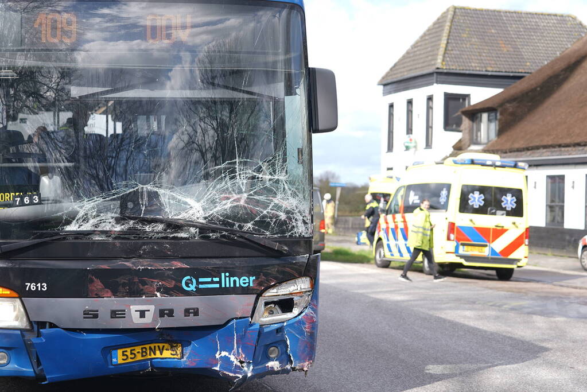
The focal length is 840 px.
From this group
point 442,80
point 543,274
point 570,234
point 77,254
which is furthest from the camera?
point 442,80

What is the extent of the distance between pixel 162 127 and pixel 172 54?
1.65 feet

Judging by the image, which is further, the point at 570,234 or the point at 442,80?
the point at 442,80

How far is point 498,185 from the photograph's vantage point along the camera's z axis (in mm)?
17656

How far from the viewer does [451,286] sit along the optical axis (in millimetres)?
15695

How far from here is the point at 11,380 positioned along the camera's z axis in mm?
7020

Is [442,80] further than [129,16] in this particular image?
Yes

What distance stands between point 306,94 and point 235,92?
51cm

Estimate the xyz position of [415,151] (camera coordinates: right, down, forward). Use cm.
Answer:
(566, -205, 3891)

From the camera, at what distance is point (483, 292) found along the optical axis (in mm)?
14500

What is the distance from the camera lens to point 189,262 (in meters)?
5.26

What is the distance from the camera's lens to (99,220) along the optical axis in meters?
5.27

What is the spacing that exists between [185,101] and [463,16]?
36146 mm

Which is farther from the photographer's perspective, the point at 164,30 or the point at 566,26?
the point at 566,26

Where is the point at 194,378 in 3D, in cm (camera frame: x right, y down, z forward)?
(-84, 154, 707)

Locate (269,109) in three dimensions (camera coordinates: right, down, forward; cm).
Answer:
(-16, -58, 565)

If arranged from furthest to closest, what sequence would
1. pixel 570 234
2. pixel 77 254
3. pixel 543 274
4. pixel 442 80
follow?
pixel 442 80, pixel 570 234, pixel 543 274, pixel 77 254

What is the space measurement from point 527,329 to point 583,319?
4.98 feet

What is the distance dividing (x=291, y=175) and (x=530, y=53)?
116ft

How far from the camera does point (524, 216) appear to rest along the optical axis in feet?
58.3

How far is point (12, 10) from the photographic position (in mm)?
5469

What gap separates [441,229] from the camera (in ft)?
57.7

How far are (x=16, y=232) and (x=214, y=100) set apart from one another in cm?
153
